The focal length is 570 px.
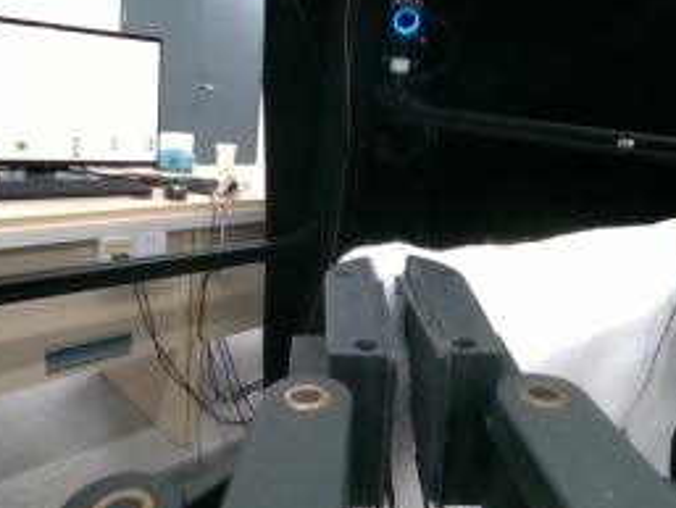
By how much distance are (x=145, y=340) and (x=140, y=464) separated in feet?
1.23

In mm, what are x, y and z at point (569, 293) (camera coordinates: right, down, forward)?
(57, 10, 140)

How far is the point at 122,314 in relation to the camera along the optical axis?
4.699 feet

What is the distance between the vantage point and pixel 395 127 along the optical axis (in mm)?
1352

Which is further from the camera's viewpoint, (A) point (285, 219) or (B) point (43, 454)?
(B) point (43, 454)

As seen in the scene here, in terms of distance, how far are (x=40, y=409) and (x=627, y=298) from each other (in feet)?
6.46

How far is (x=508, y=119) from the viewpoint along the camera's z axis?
1.11 m

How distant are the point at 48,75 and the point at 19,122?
5.55 inches

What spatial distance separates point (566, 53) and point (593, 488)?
114.5cm

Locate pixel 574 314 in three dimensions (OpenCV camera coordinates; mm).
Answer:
(58, 15, 139)

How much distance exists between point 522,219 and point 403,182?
31.3cm

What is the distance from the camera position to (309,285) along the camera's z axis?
142.8 cm

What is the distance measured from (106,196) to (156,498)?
1520 millimetres

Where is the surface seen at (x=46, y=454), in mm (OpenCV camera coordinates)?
(-823, 564, 1569)

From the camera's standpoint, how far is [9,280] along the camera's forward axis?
35.44 inches

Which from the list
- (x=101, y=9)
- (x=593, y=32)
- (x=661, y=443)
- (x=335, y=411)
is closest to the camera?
(x=335, y=411)

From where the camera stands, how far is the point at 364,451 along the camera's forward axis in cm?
8.0

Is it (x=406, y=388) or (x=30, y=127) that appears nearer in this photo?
(x=406, y=388)

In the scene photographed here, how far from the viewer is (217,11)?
4.68 metres

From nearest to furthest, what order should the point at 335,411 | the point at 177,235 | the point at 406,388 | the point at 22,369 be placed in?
the point at 335,411 → the point at 406,388 → the point at 22,369 → the point at 177,235

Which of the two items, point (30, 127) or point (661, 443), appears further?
point (30, 127)

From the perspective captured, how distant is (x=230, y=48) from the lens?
4.85 meters

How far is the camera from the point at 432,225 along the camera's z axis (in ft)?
4.49
